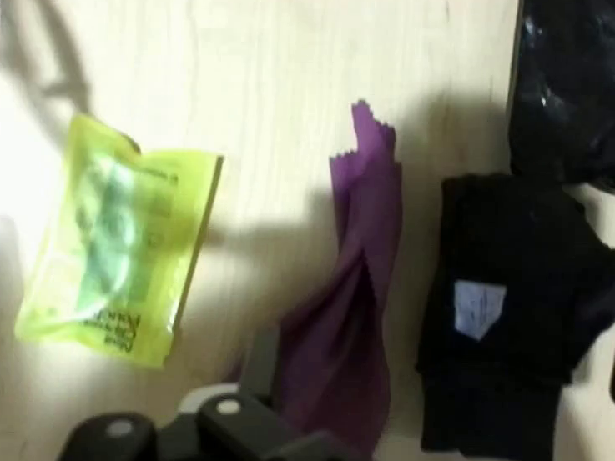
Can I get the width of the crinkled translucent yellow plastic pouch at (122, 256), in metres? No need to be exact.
0.06 m

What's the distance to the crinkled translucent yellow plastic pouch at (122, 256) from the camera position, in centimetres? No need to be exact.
27 cm

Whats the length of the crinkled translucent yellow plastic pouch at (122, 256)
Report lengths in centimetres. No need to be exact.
9 cm

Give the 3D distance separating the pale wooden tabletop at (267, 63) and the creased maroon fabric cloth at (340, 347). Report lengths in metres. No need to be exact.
0.14 m

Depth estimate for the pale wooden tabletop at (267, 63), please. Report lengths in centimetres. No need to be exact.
29 cm

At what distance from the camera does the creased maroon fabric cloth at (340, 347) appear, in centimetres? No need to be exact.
29 cm

